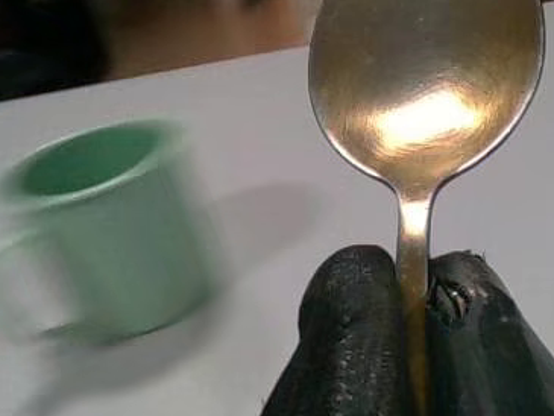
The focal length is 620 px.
Find the metal spoon and give the pixel. It may not be in the frame, in which case answer 'can't see it'. (427,41)
In terms of depth, which comes first from the camera: the surface at (342,87) or the surface at (100,404)? the surface at (342,87)
